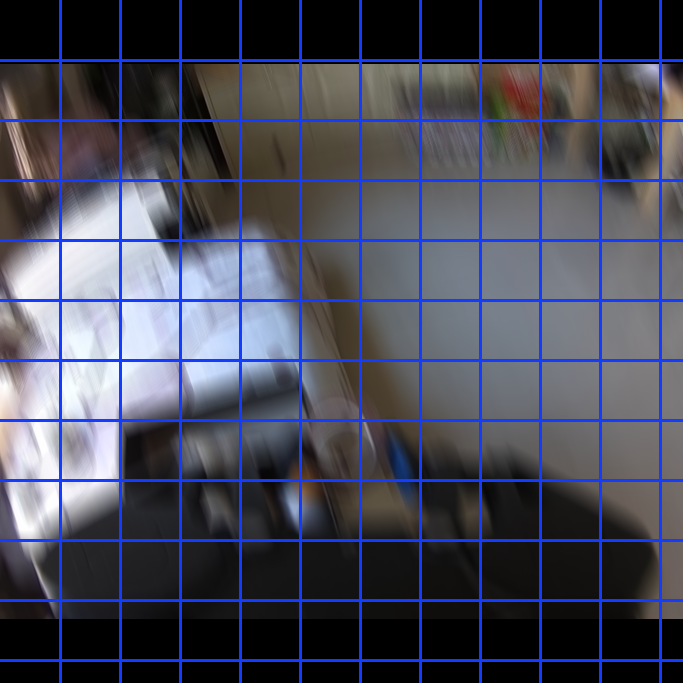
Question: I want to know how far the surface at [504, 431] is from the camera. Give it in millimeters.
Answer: 450 mm

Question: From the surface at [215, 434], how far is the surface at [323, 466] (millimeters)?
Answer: 225 mm

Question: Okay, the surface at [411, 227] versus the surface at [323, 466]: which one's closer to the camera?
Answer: The surface at [323, 466]

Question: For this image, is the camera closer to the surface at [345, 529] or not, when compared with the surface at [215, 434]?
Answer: Yep

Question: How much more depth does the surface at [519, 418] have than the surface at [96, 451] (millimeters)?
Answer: 145 mm

